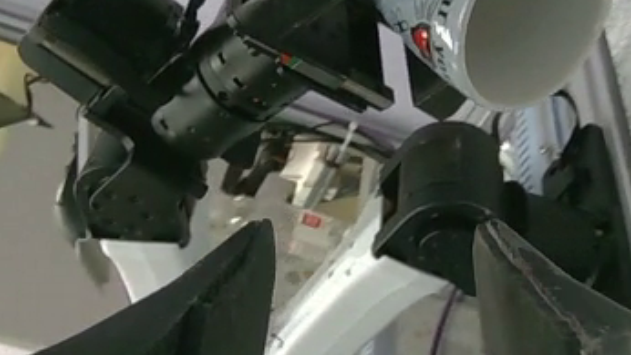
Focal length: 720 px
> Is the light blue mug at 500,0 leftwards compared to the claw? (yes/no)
no
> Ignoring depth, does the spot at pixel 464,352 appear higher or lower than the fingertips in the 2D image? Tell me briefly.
The spot at pixel 464,352 is lower in the 2D image.
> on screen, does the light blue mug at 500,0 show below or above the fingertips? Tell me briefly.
The light blue mug at 500,0 appears above the fingertips in the image.
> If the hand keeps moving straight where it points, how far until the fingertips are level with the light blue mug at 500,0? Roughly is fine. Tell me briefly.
Still 12 centimeters.
